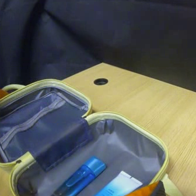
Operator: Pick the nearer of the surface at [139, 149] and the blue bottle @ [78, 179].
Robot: blue bottle @ [78, 179]
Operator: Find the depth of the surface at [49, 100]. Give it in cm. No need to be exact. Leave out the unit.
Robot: 55
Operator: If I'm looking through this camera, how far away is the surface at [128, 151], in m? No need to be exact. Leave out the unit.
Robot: 0.39
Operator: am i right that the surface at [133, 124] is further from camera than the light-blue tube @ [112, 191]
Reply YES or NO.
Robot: YES
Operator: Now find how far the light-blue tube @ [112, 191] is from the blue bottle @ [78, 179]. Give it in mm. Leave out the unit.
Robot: 67
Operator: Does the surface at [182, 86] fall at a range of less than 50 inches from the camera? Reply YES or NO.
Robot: YES
